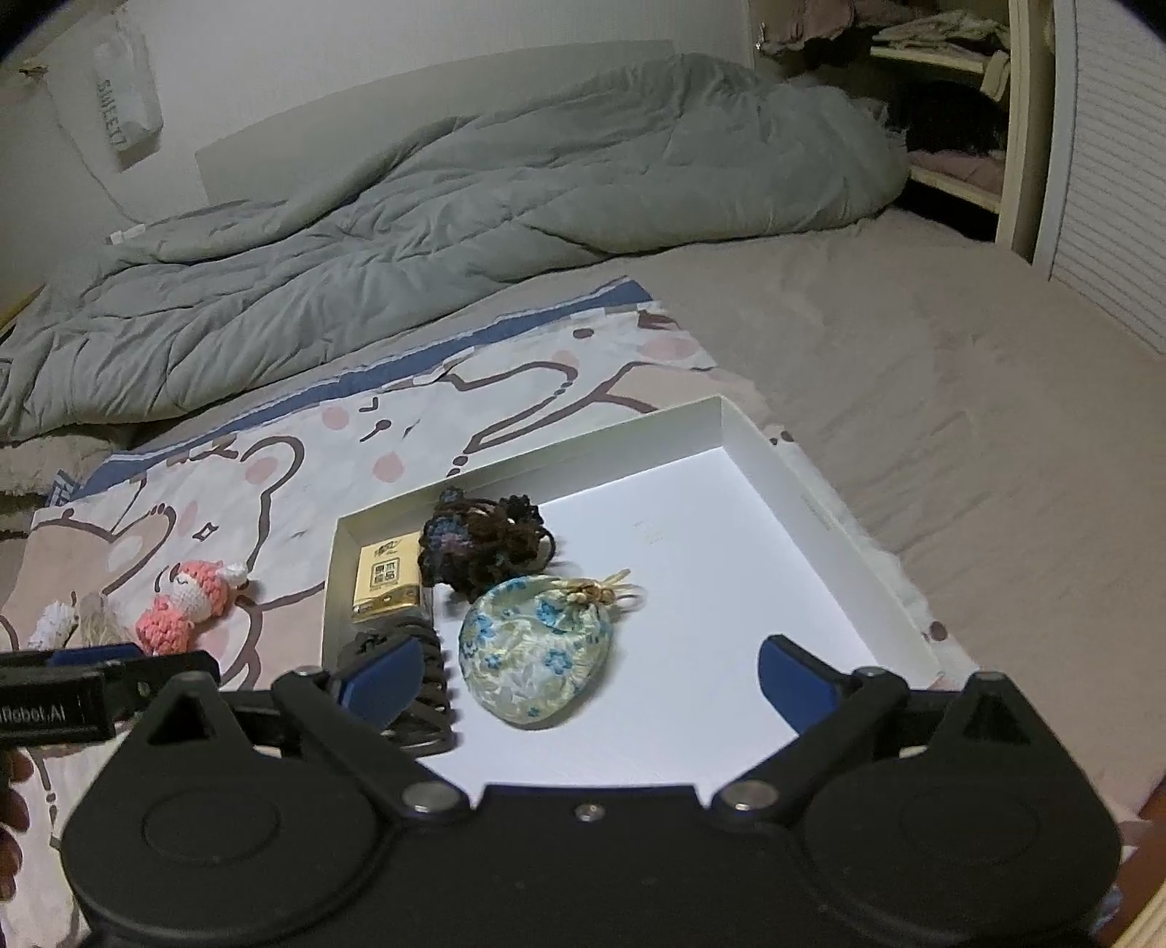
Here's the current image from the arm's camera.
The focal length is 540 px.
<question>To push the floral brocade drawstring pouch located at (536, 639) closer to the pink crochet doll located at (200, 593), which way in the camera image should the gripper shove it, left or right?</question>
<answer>left</answer>
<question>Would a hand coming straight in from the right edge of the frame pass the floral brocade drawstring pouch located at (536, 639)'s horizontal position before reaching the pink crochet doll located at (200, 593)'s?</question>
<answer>yes</answer>
